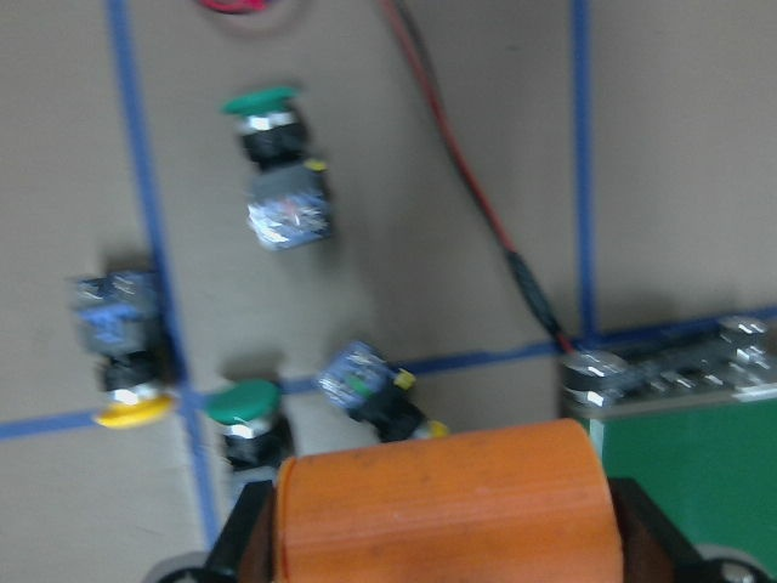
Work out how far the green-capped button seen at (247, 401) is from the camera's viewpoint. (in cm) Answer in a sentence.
The green-capped button seen at (247, 401) is at a depth of 29.6 centimeters.
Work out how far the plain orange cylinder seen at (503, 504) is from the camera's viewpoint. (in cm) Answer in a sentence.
The plain orange cylinder seen at (503, 504) is at a depth of 12.8 centimeters.
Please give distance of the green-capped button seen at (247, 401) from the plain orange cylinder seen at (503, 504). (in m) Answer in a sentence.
The actual distance between the green-capped button seen at (247, 401) and the plain orange cylinder seen at (503, 504) is close to 0.196 meters.
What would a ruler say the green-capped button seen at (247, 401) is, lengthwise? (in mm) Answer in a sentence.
A ruler laid along the green-capped button seen at (247, 401) would read about 38 millimeters.
